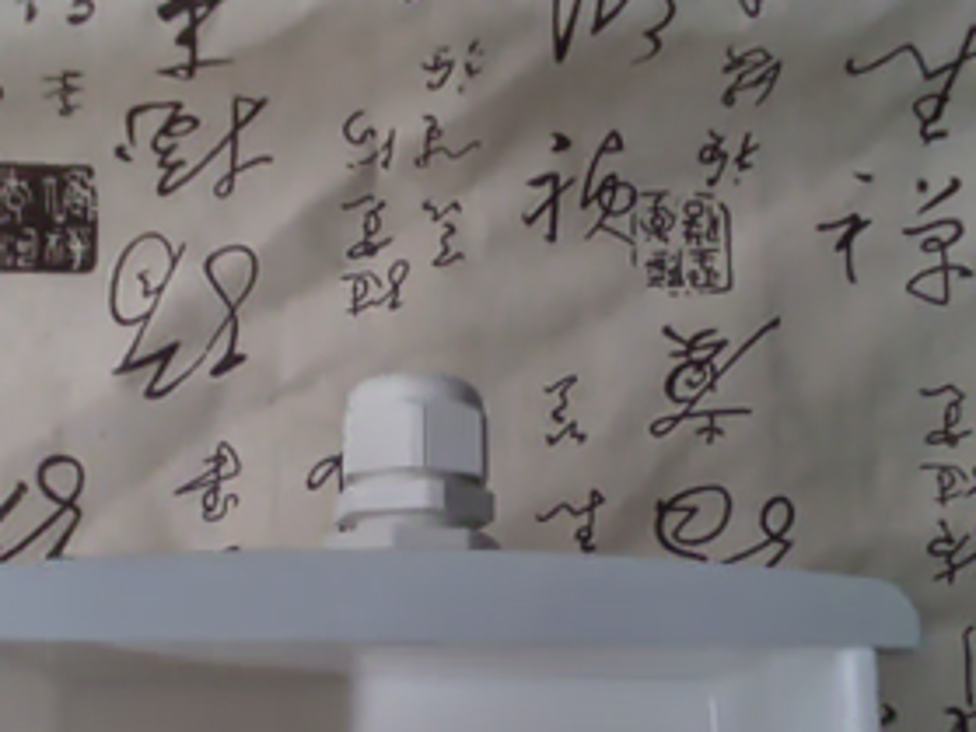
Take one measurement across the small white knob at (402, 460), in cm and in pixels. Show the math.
Physical span ≈ 2.4 cm
Edge pixels: (343, 459), (483, 463)
Span in the image = √((483 − 343)² + (463 − 459)²) = 140 px
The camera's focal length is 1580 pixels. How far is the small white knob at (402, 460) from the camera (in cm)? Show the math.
Depth = focal length × physical span / span in the image = 1580 × 2.4 / 140 = 27.1 cm
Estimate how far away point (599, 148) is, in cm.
44.3
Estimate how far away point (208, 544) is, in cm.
43.2
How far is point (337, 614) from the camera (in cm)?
24.4
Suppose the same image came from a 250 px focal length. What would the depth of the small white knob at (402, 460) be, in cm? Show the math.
Depth = focal length × physical span / span in the image = 250 × 2.4 / 140 = 4.3 cm
